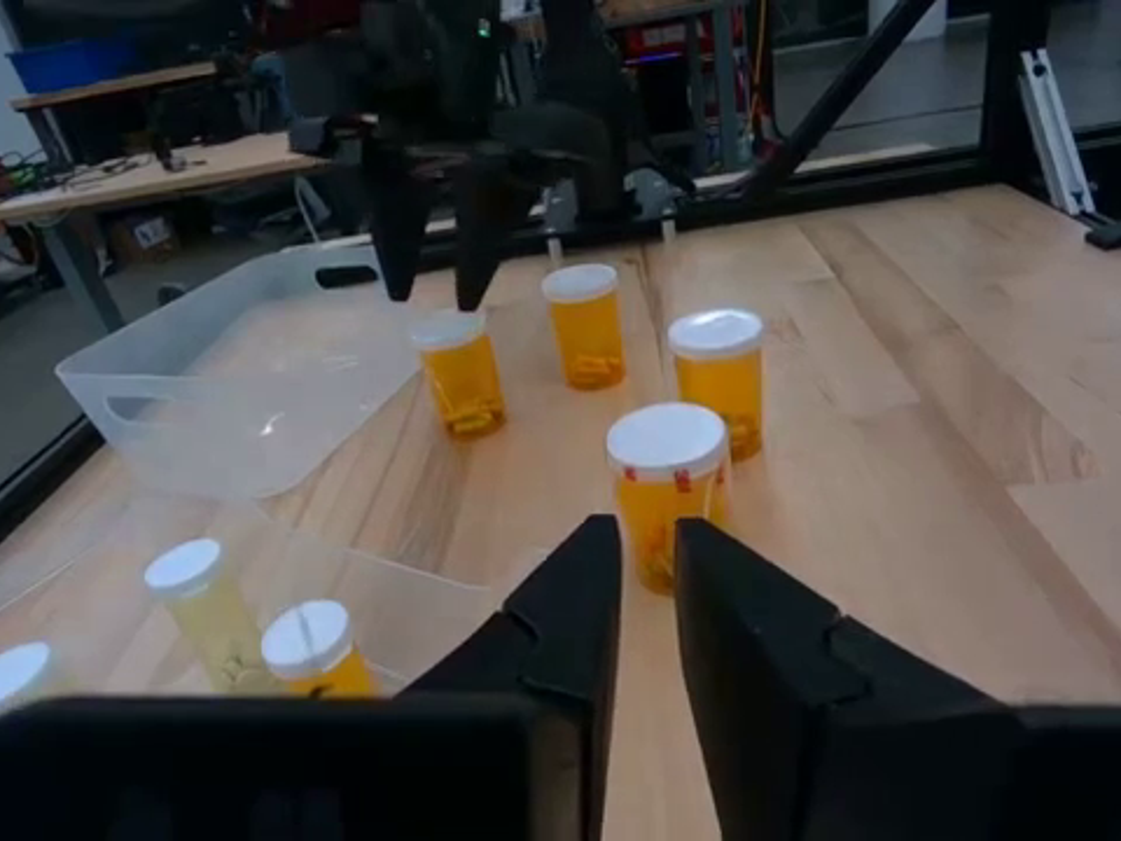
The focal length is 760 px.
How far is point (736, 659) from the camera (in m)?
0.077
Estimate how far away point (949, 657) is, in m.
0.262
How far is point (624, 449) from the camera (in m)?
0.286
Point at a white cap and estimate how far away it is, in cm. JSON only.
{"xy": [715, 335], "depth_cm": 35.9}
